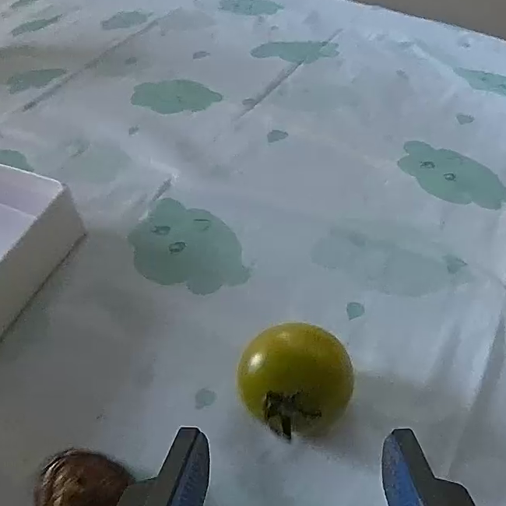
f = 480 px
Could you tell me whether the green tomato would fit into a gap 0.016 m wide? -> Nope
What's the as-the-crow-flies distance from the green tomato located at (x=296, y=380) to the dark brown round fruit located at (x=80, y=491)? Answer in m. Number only. -> 0.073
How far from the camera would you say the dark brown round fruit is? Answer in m. Number only. -> 0.125
